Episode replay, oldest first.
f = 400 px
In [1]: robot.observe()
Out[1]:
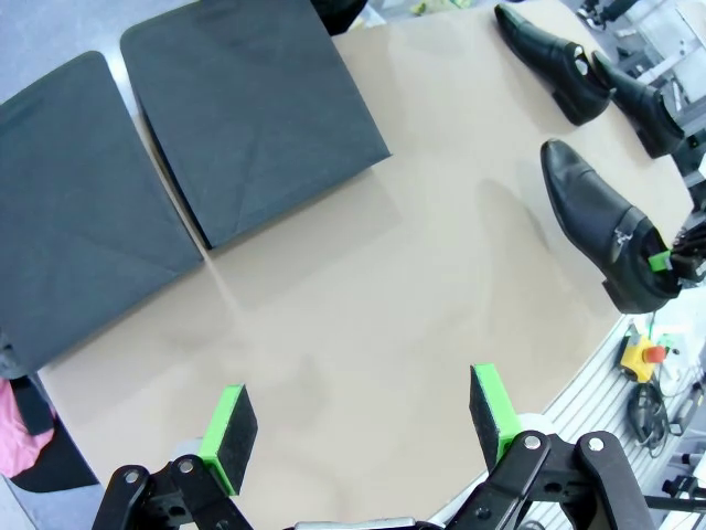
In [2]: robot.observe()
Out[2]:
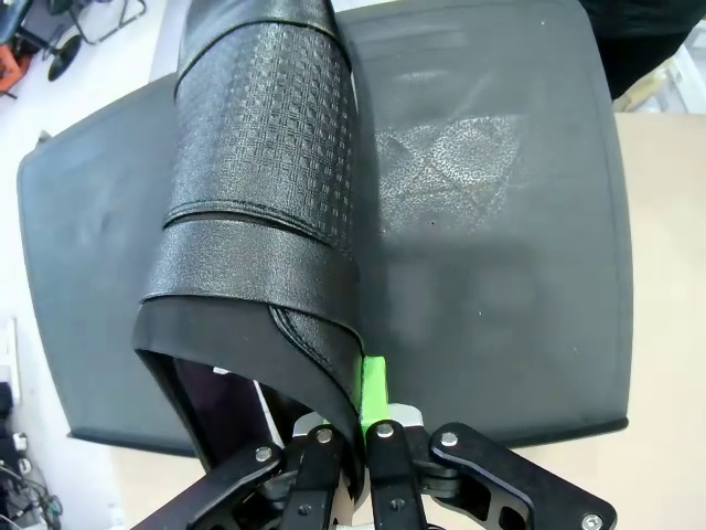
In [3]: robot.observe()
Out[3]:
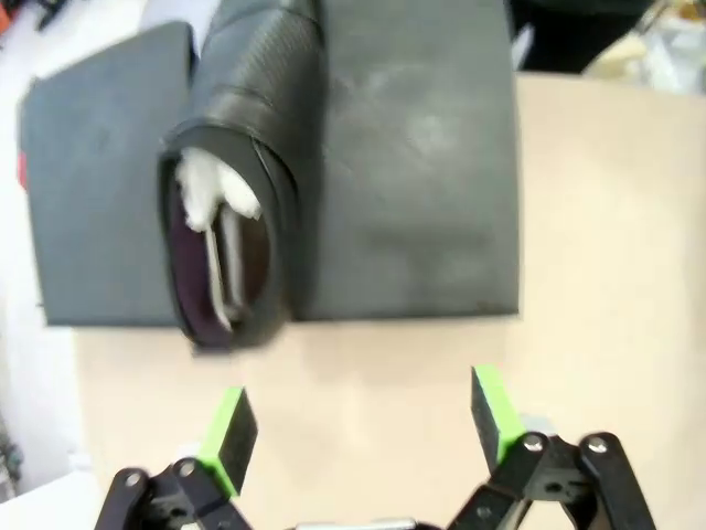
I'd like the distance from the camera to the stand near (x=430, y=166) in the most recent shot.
25 cm

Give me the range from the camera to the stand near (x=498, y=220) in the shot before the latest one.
19 cm

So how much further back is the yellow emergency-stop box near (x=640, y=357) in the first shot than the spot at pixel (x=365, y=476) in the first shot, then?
25 cm

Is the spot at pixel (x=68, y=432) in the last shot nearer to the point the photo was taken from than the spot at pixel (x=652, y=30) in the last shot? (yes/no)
No

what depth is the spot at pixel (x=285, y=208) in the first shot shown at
38 cm

